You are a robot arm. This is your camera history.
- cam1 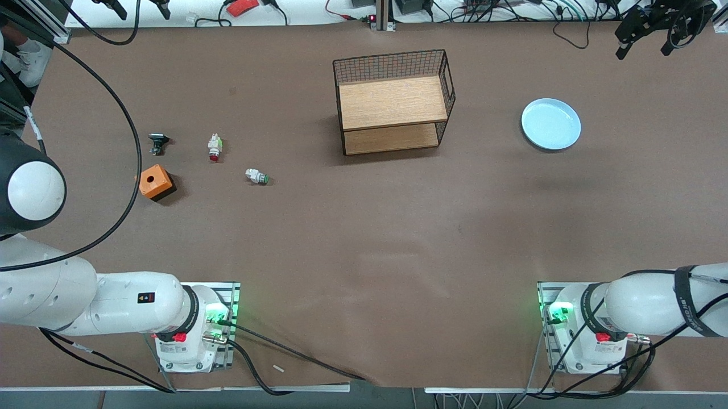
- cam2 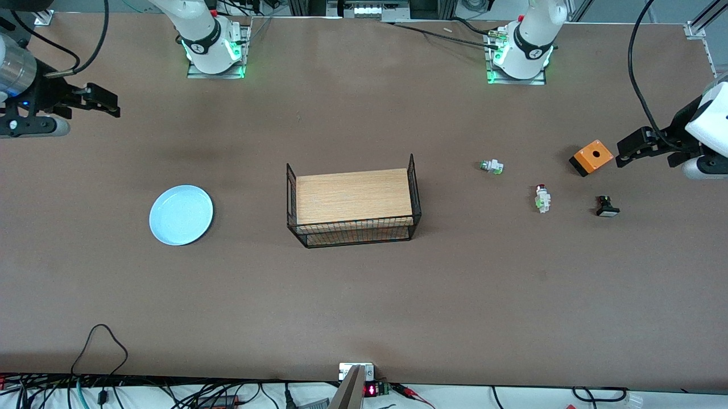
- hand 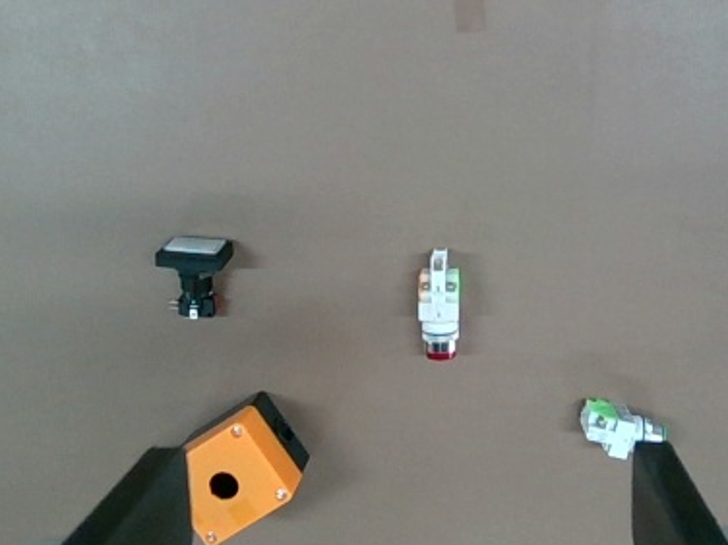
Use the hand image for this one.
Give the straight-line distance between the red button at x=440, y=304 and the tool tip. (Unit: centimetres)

Approximately 39.7 centimeters

